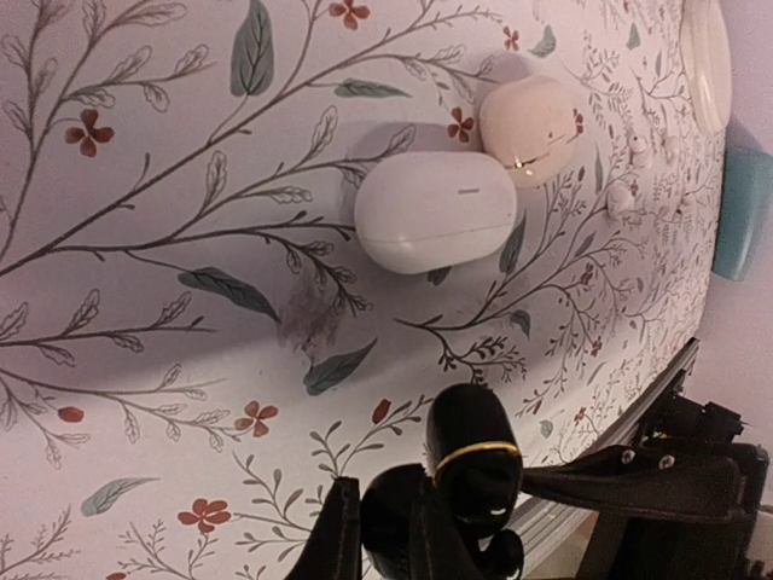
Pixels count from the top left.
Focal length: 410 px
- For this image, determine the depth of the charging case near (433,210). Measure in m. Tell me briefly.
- Around 0.123 m.
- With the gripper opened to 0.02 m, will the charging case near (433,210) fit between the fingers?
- No.
